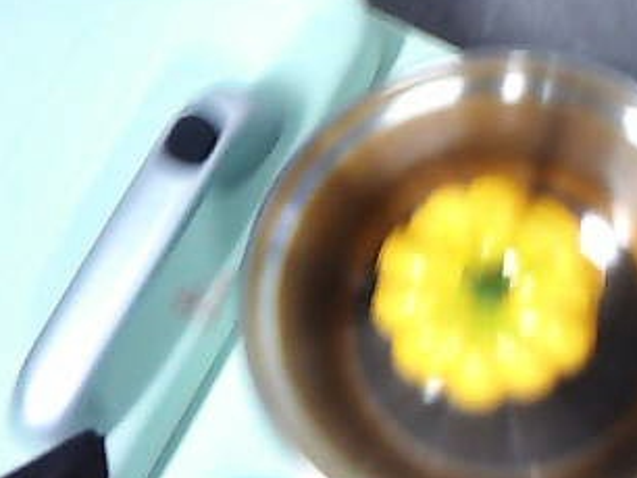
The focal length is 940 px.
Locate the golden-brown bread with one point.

No golden-brown bread in view, so I can't say.

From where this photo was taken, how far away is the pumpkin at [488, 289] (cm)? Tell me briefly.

About 30.3 cm.

